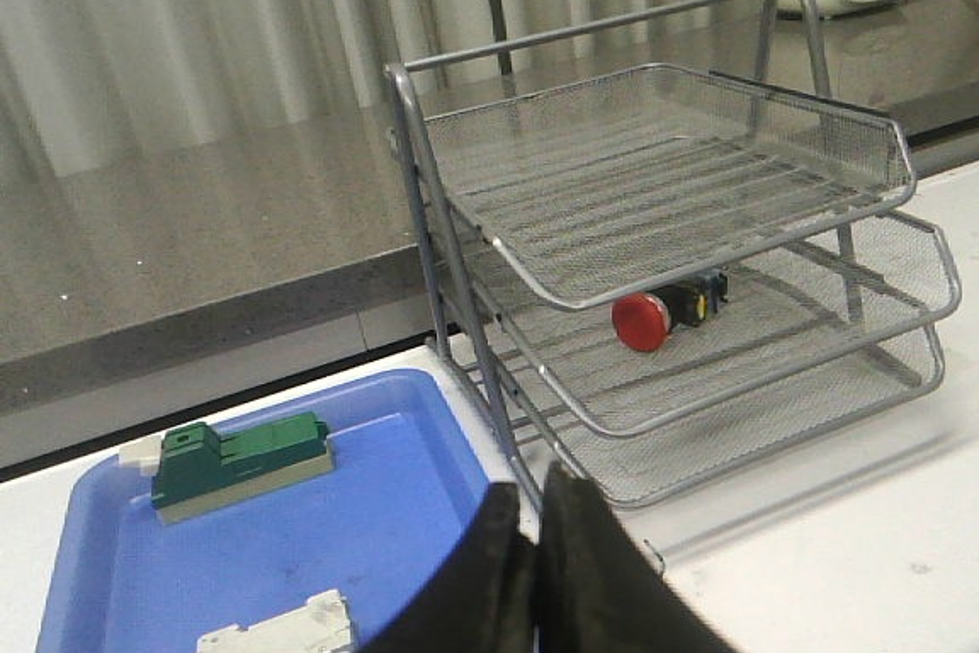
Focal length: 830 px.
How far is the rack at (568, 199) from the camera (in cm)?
59.5
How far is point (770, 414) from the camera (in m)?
0.573
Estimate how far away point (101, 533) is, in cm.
55.7
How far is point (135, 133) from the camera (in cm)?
117.9
